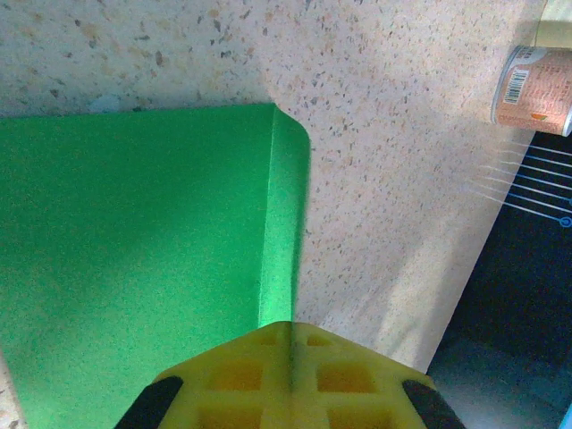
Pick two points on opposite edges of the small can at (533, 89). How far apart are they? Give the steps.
Physical span: about 7.2 cm
Endpoints: (531, 128), (536, 47)
Span in the image = sqrt((536 - 531)^2 + (128 - 47)^2) = 81 px
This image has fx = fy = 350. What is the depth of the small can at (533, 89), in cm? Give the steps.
Depth = focal length * physical span / span in the image = 350 * 7.2 / 81 = 31.1 cm
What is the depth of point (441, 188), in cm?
31.1
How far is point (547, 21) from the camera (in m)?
0.348
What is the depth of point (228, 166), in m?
0.120
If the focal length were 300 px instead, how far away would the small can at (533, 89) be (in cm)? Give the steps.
Depth = focal length * physical span / span in the image = 300 * 7.2 / 81 = 26.7 cm
